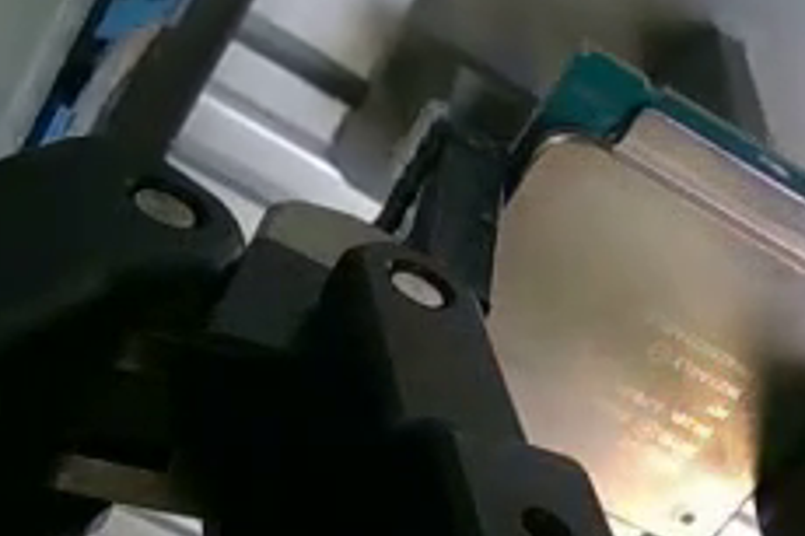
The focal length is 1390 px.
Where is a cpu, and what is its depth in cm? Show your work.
Pixel: (677, 334)
Edge pixels: (509, 176), (767, 391)
Apparent size = √((767 - 509)² + (391 - 176)²) = 336 px
Real size ≈ 3.5 cm
Distance from the camera = focal length · real size / apparent size = 1390 · 3.5 / 336 = 14.5 cm
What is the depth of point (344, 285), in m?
0.107
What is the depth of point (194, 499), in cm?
10.4
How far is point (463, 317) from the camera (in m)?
0.108
